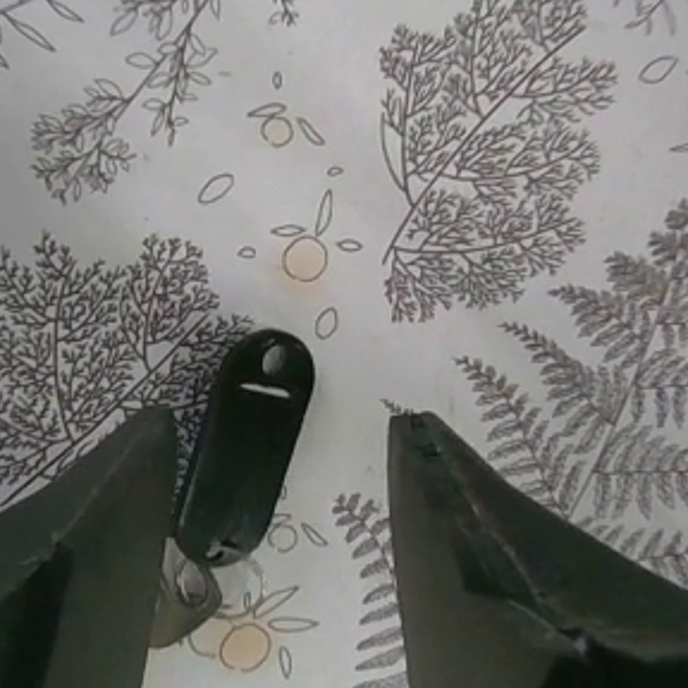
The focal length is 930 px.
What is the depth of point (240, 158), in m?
0.18
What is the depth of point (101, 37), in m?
0.17
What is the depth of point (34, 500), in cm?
10.3
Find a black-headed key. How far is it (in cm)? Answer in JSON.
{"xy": [247, 440], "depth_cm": 17.8}
